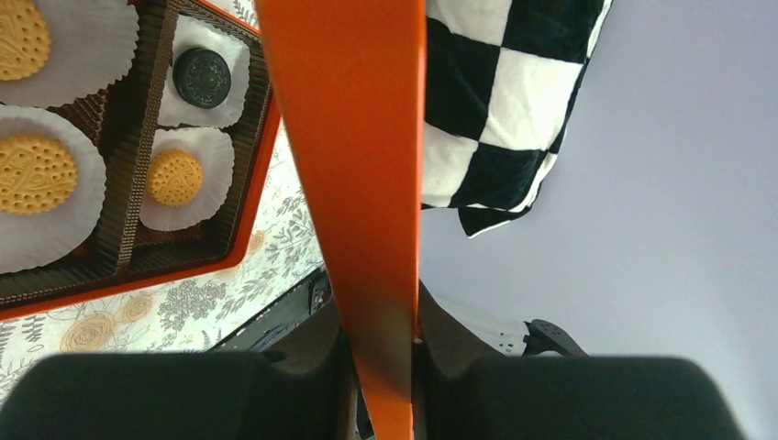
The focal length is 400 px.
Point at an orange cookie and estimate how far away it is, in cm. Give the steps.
Position in the image: (38, 173)
Opposite edges: (38, 136), (38, 213)
Size in the image = 213 - 136 = 77 px
Actual size ~ 4.8 cm
Distance = focal length * actual size / size in the image = 400 * 4.8 / 77 = 24.9 cm
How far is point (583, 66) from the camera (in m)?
0.611
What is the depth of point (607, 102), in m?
0.709
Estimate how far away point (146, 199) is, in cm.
31.0
